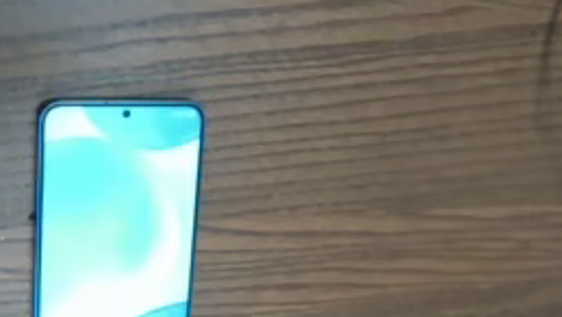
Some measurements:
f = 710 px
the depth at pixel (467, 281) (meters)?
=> 0.45 meters
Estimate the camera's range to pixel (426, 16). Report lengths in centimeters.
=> 38 centimeters
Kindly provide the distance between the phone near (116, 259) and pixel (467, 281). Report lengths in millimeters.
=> 231 millimeters
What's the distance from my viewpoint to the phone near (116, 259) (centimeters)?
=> 33 centimeters
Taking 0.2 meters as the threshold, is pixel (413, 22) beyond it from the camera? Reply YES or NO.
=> YES
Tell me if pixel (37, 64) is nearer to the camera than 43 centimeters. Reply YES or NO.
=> YES
